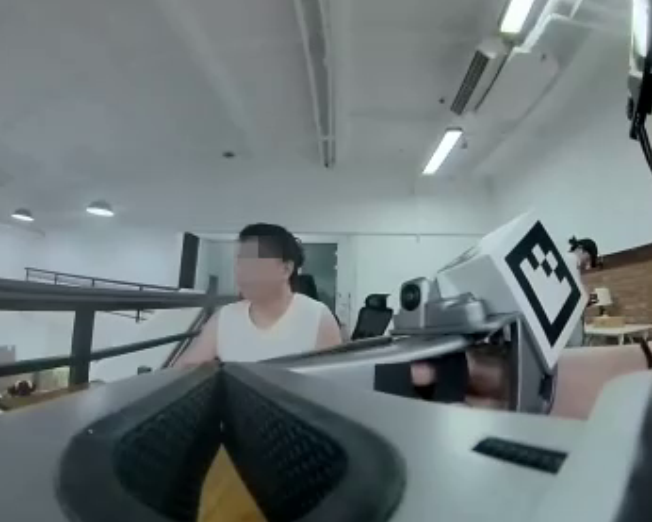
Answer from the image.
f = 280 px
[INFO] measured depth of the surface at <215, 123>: 9.5ft
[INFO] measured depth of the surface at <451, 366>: 0.4ft
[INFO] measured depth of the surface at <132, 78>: 6.4ft
